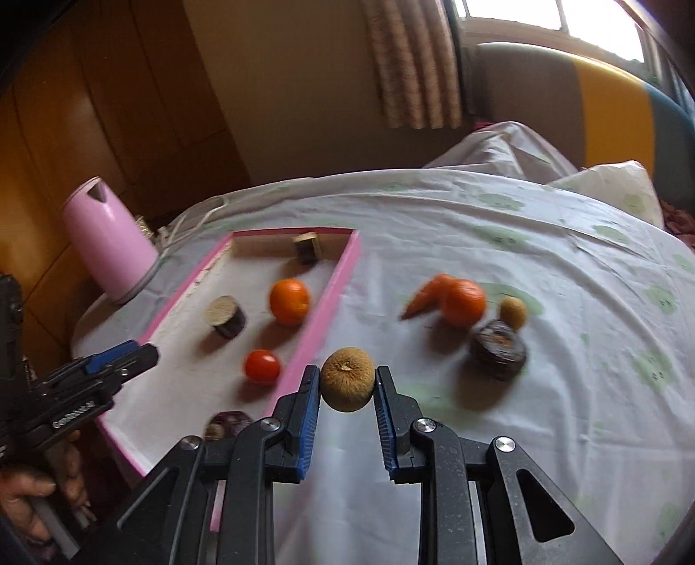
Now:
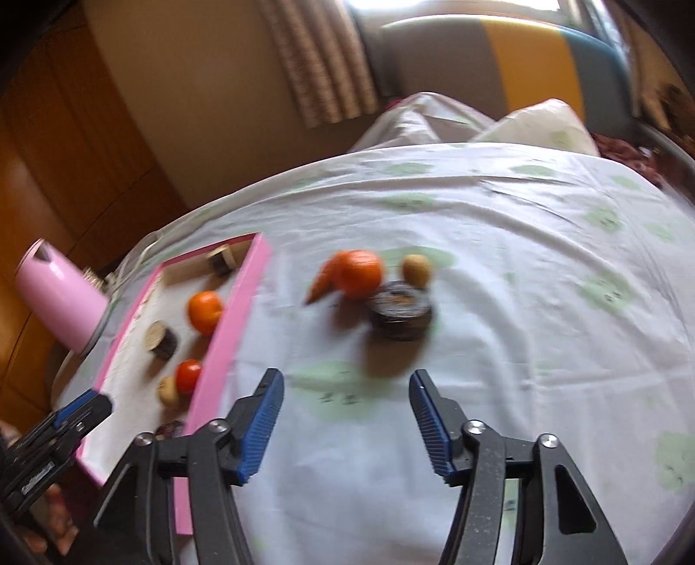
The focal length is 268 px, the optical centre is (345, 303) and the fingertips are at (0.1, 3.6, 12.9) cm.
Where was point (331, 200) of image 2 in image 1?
[425, 214]
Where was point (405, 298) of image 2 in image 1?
[506, 340]
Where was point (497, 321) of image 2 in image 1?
[571, 377]
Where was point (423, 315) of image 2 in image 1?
[521, 360]
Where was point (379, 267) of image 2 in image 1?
[483, 302]
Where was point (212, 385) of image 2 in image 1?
[292, 382]
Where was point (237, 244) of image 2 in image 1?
[326, 235]
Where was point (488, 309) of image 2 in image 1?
[565, 364]
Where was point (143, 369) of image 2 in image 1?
[195, 340]
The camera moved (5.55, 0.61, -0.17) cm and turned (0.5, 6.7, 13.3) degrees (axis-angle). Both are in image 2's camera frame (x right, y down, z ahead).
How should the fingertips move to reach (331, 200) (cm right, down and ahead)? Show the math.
In image 1: (425, 214)
Lens distortion: too large to triangulate
Depth ≈ 32.7 cm
Right of the camera ≈ -1.8 cm
Down from the camera ≈ -13.2 cm
Offset = (right, down, depth) - fingertips = (-1.8, -13.2, 32.7) - (0.1, 3.6, 12.9) = (-1.9, -16.8, 19.8) cm
Between the fingers? no
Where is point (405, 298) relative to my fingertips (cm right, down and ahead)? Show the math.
In image 1: (506, 340)
Lens distortion: too large to triangulate
Depth ≈ 17.1 cm
Right of the camera = (x - centre x) × depth / focal length = (405 - 345) × 17.1 / 268 = 3.8 cm
Down from the camera = (y - centre y) × depth / focal length = (298 - 303) × 17.1 / 268 = -0.3 cm
Offset = (right, down, depth) - fingertips = (3.8, -0.3, 17.1) - (0.1, 3.6, 12.9) = (3.7, -3.9, 4.2) cm
Between the fingers? no
